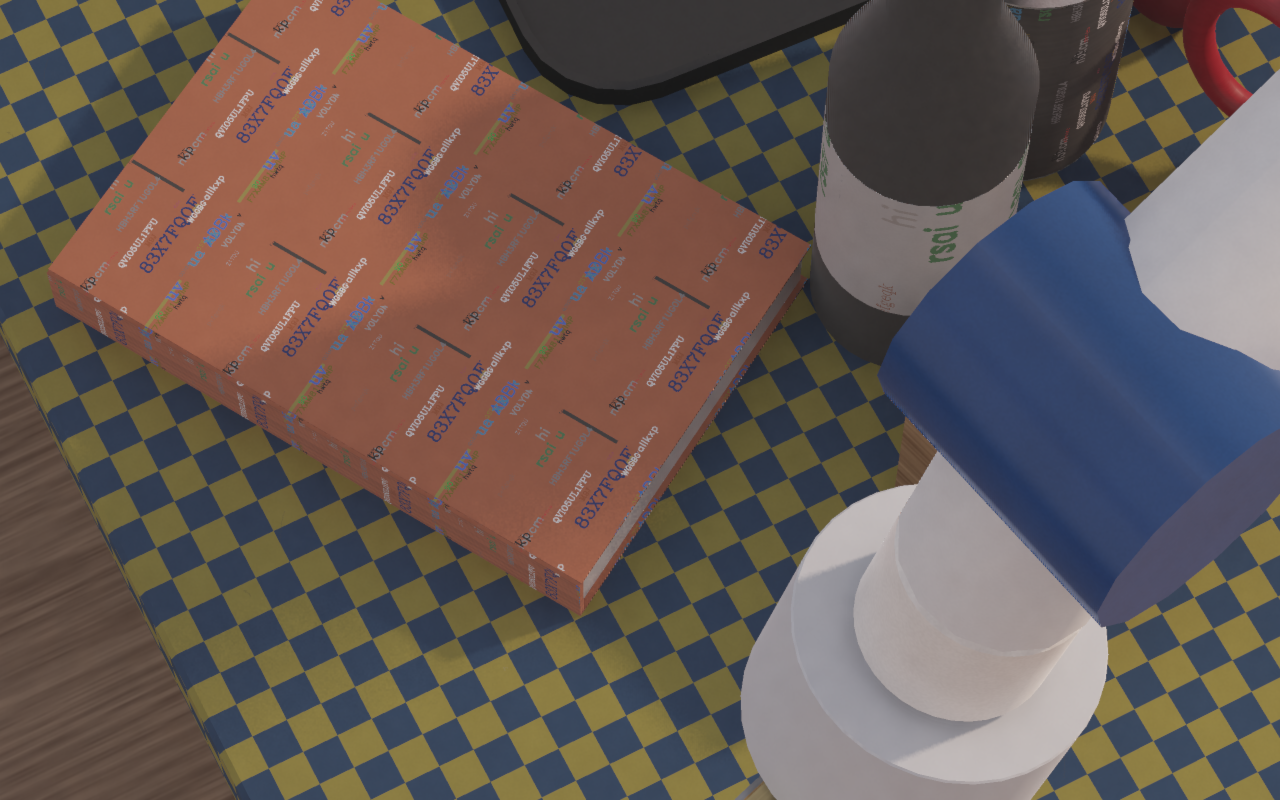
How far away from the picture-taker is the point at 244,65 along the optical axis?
137.7 cm

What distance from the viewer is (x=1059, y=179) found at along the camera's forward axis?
1391 millimetres

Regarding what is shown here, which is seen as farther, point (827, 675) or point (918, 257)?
point (918, 257)

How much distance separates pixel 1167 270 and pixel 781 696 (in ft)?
0.55

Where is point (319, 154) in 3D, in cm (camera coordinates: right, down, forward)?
(-9.9, -7.6, 136.5)

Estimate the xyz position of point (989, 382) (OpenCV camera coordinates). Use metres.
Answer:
(0.068, -0.003, 0.849)

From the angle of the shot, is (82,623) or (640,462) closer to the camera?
(640,462)

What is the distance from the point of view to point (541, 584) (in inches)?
52.24

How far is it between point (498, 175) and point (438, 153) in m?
0.02

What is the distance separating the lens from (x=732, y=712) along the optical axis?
131.9cm

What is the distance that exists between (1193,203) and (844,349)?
0.51 meters

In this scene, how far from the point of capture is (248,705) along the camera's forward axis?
1.32 metres

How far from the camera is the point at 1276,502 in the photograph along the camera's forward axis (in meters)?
1.35

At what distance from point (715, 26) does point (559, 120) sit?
0.232 feet

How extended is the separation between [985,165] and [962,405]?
1.298 feet

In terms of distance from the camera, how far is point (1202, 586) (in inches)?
52.59

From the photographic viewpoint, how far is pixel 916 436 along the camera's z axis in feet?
4.24

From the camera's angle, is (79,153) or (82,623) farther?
(82,623)

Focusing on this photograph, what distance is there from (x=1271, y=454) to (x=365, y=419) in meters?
0.52

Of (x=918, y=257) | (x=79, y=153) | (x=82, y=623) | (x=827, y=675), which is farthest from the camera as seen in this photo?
(x=82, y=623)

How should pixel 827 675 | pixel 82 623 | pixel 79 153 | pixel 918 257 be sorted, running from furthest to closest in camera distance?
pixel 82 623 > pixel 79 153 > pixel 918 257 > pixel 827 675

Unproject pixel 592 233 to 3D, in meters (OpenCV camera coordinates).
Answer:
(-0.015, -0.051, 1.354)

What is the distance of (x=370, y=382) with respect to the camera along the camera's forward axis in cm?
133.4
